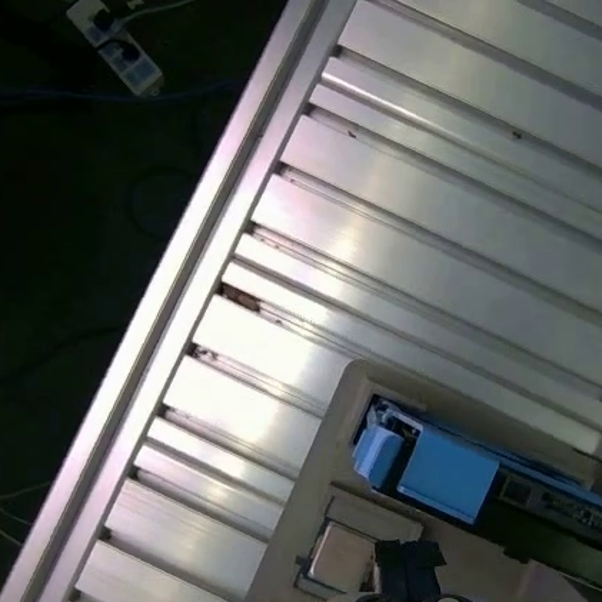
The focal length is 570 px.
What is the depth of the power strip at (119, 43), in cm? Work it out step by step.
True size ≈ 7.3 cm
Edges: (103, 59), (129, 35)
Size in the image = sqrt((129 - 103)^2 + (59 - 35)^2) = 35 px
Depth = focal length * true size / size in the image = 570 * 7.3 / 35 = 118.9 cm
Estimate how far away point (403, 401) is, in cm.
30.2
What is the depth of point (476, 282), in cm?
33.9
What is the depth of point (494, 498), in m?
0.180
